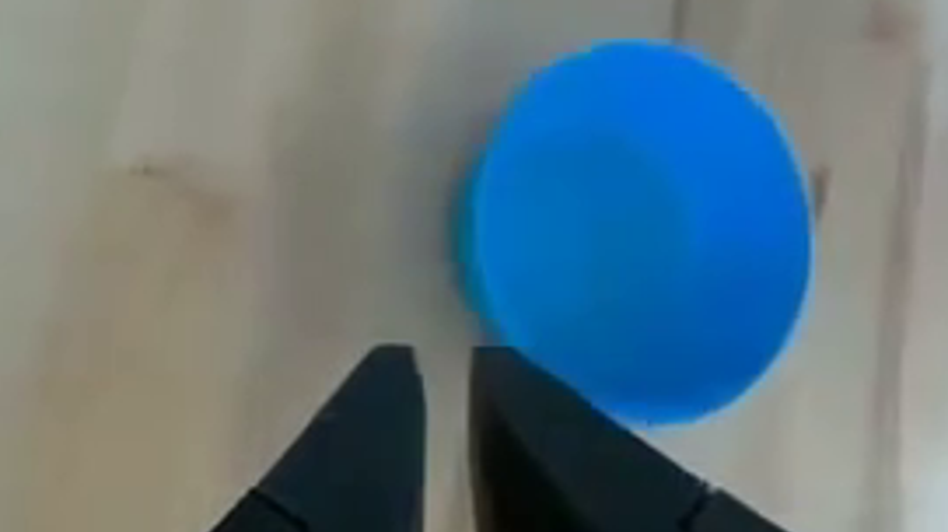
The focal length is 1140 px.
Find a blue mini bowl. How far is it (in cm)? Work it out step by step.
Location: (634, 197)
Edge pixels: (498, 128), (793, 328)
Size in the image = sqrt((793 - 498)^2 + (328 - 128)^2) = 356 px
Actual size: about 11.5 cm
Depth = focal length * actual size / size in the image = 1140 * 11.5 / 356 = 36.8 cm
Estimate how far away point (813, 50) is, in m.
0.438
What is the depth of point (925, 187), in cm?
44.8
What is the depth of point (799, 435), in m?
0.416
